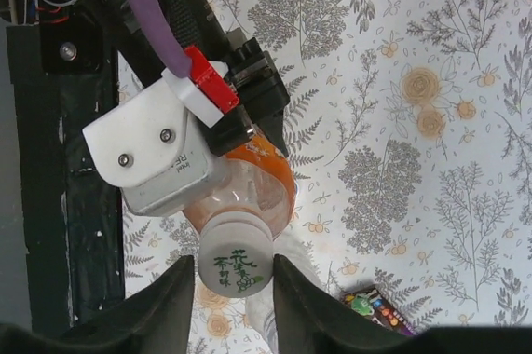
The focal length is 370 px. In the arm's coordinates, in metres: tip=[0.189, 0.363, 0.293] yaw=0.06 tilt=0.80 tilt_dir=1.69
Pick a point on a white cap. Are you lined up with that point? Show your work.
White cap: at (235, 261)
Where the gripper would land, going straight down: (233, 263)
Gap right in the image: about 0.001 m
Gap up in the image: about 0.003 m
Image right, in the arm's axes = (cos(yaw), sin(yaw)) = (cos(0.06), sin(0.06)) = (0.998, 0.060)
Image up, in the arm's axes = (-sin(yaw), cos(yaw)) = (-0.060, 0.998)
Move = gap right * image right + gap up * image up = 0.001 * (0.998, 0.060) + 0.003 * (-0.060, 0.998) = (0.001, 0.003) m
Goal = tip + move = (0.189, 0.363) + (0.001, 0.003) = (0.190, 0.366) m
Distance to move = sqrt(0.001^2 + 0.003^2) = 0.003 m
Lined up (within 0.02 m)? 0.003 < 0.02, so yes
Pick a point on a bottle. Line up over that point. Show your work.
Bottle: at (246, 212)
Where the gripper would land, going straight down: (233, 263)
Gap right in the image: about 0.005 m
Gap up in the image: about 0.020 m
Image right, in the arm's axes = (cos(yaw), sin(yaw)) = (cos(0.06), sin(0.06)) = (0.998, 0.060)
Image up, in the arm's axes = (-sin(yaw), cos(yaw)) = (-0.060, 0.998)
Move = gap right * image right + gap up * image up = 0.005 * (0.998, 0.060) + 0.020 * (-0.060, 0.998) = (0.004, 0.020) m
Goal = tip + move = (0.189, 0.363) + (0.004, 0.020) = (0.193, 0.383) m
Distance to move = sqrt(0.004^2 + 0.020^2) = 0.02040 m
Lined up before moving (within 0.02 m)? 0.02040 >= 0.02, so no
